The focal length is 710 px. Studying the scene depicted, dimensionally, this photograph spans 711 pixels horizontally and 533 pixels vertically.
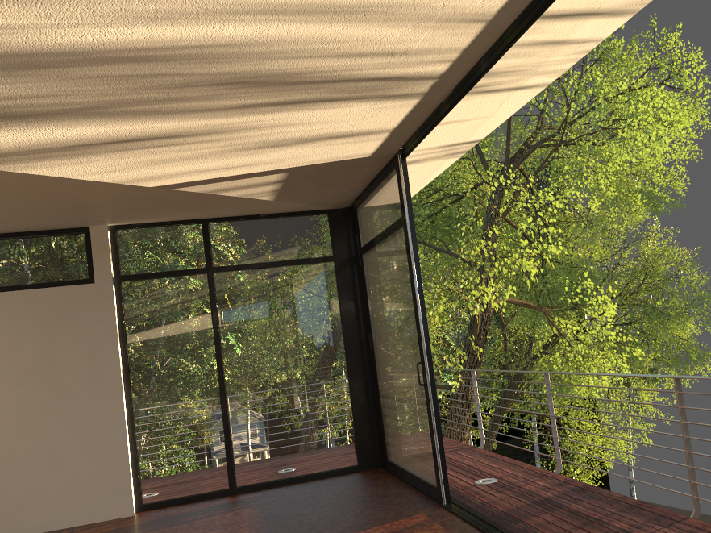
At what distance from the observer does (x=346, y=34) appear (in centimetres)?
275

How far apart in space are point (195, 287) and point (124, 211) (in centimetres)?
129

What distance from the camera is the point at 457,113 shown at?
4.44 meters

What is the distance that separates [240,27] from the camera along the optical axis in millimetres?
2475

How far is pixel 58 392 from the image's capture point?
20.2 ft

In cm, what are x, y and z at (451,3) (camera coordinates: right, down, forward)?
(37, -100, 271)

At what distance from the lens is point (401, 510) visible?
4.93 meters

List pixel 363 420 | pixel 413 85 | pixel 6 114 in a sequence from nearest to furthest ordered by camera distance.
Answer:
pixel 6 114 → pixel 413 85 → pixel 363 420

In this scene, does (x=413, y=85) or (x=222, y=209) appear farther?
(x=222, y=209)

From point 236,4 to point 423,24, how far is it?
0.86m

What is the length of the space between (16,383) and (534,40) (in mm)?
4969

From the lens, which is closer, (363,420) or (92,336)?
(92,336)

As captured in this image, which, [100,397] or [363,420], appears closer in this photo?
[100,397]

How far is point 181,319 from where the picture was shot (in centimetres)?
652

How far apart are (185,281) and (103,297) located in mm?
688

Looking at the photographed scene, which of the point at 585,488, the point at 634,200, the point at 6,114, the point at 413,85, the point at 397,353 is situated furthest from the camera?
the point at 634,200

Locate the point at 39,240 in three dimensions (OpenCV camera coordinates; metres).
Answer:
(-2.68, -0.22, 6.37)

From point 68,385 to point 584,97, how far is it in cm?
734

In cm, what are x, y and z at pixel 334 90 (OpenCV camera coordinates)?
(-9, -83, 338)

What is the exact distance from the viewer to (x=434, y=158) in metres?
5.75

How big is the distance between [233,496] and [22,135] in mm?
4243

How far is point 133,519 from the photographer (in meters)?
5.98

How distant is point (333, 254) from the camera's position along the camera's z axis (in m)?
6.86
